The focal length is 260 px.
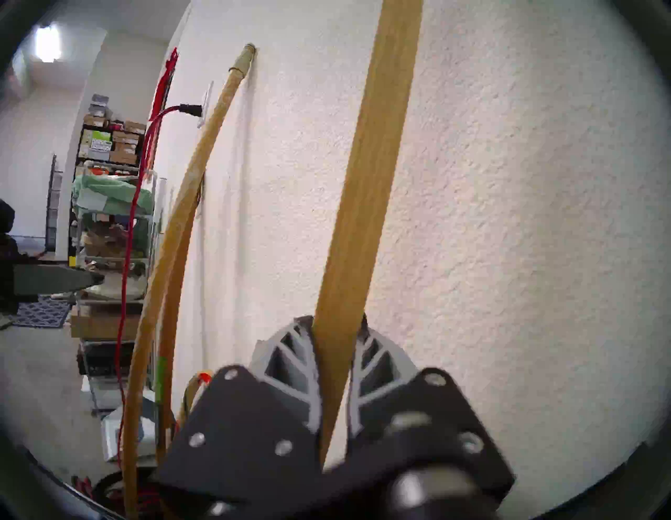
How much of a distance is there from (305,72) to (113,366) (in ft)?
4.278

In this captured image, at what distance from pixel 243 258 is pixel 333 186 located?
201mm

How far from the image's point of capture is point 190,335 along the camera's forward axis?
1.868 ft

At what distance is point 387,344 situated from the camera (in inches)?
3.76

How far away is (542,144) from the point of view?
120mm

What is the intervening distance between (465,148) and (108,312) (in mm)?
1295

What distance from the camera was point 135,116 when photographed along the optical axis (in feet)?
8.606

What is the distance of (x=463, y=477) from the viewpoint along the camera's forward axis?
0.042 metres

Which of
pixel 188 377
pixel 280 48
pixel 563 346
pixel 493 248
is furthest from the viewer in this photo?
pixel 188 377

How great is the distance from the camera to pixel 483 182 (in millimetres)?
145

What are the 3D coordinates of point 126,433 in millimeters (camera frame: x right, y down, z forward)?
(-306, 267, 301)

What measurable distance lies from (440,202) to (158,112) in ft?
6.633

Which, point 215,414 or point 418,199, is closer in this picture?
point 215,414

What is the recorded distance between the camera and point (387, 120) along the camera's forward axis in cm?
10.4

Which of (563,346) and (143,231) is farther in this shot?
(143,231)

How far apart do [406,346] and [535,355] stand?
80 mm

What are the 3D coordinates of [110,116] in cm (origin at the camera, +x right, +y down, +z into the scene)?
(-257.4, -160.3, 242.0)

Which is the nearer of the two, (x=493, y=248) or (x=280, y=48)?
(x=493, y=248)

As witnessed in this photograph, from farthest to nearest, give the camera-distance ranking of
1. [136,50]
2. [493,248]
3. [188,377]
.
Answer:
[136,50]
[188,377]
[493,248]

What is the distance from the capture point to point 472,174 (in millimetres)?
149

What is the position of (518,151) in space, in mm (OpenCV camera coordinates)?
(106, -58, 130)

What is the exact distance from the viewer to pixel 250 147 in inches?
15.05

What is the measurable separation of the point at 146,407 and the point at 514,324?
1.225 metres
